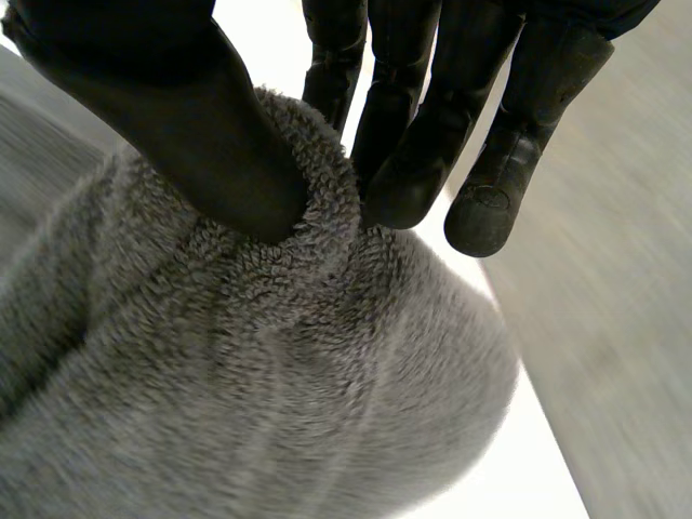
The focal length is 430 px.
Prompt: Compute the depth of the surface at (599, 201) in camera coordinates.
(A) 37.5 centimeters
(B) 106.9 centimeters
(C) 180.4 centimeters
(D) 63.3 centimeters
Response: (D) 63.3 centimeters

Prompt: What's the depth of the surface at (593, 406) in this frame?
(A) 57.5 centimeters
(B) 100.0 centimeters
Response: (A) 57.5 centimeters

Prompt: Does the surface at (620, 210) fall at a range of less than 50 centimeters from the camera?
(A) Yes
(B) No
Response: (B) No

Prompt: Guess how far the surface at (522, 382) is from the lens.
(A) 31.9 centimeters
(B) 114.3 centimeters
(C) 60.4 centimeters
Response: (C) 60.4 centimeters

